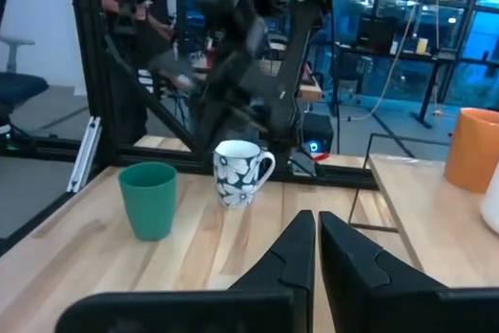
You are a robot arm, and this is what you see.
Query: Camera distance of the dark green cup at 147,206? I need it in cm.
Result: 42.9 centimetres
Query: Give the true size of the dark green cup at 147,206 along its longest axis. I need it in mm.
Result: 116 millimetres
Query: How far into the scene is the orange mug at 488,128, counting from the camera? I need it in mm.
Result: 372 millimetres
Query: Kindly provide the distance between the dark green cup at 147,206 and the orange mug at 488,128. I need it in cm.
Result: 45.4 centimetres
